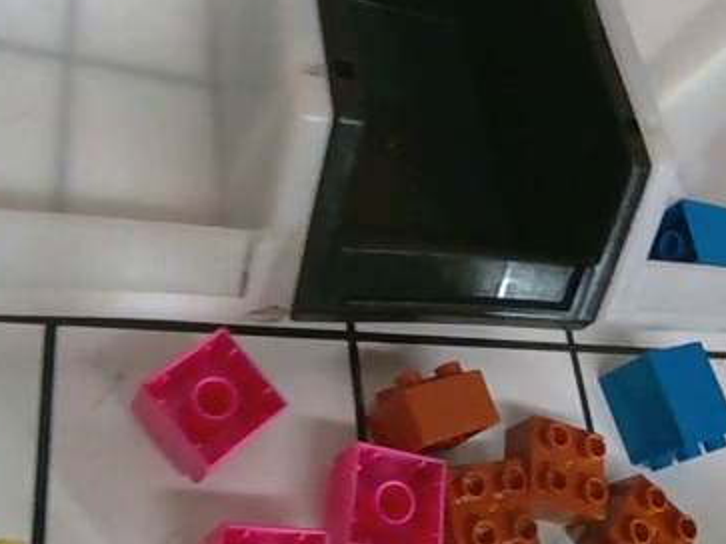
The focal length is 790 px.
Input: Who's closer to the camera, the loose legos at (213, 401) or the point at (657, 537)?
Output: the loose legos at (213, 401)
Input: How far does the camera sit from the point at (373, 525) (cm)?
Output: about 24 cm
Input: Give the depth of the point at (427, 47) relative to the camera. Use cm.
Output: about 37 cm
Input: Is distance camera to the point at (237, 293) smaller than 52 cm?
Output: yes
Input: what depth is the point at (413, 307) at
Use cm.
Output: about 26 cm
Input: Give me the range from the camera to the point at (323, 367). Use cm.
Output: about 28 cm
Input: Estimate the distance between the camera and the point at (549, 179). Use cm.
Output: about 31 cm
